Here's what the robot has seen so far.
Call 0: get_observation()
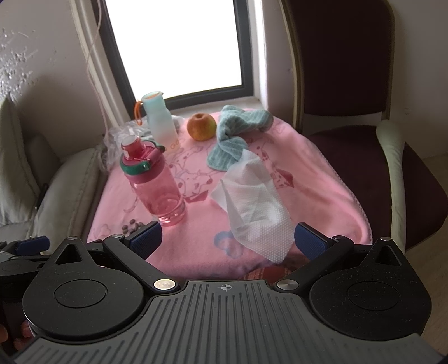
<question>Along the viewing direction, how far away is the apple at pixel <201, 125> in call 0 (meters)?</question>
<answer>0.535 meters.</answer>
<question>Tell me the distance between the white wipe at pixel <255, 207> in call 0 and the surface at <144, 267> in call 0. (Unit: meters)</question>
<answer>0.334 meters.</answer>
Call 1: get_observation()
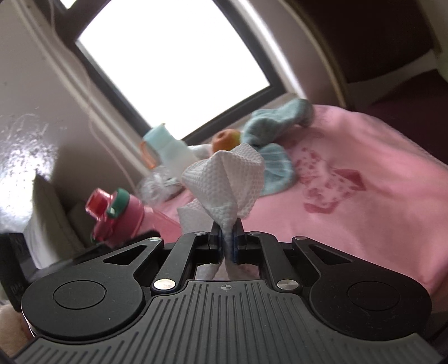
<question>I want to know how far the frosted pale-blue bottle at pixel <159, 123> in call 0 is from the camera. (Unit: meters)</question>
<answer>0.483 meters.</answer>
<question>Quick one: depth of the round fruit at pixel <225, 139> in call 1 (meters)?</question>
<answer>0.427 meters.</answer>
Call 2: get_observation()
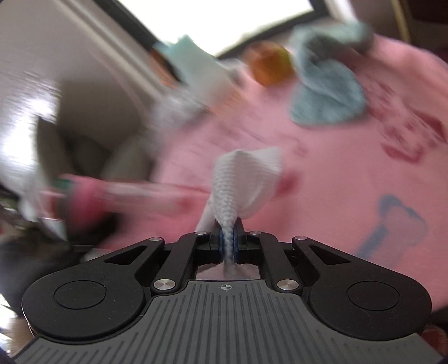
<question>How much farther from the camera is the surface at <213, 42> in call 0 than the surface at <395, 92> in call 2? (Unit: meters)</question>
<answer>0.419 meters.</answer>
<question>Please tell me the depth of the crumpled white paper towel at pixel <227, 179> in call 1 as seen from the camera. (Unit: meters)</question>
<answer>0.119 meters.</answer>
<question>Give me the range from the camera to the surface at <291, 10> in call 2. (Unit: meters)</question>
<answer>0.393 meters.</answer>
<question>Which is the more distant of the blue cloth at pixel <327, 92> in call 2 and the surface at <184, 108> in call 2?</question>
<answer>The surface at <184, 108> in call 2.</answer>
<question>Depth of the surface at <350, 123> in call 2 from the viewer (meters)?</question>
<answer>0.205 meters.</answer>
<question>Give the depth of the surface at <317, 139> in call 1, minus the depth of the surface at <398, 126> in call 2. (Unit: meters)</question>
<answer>0.194 meters.</answer>
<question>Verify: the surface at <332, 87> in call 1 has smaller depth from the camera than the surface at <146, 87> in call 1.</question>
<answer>Yep.</answer>
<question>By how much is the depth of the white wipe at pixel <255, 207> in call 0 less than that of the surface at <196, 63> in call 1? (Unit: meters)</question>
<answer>0.170 meters.</answer>
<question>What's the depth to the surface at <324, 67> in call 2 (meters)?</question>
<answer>0.215 meters.</answer>
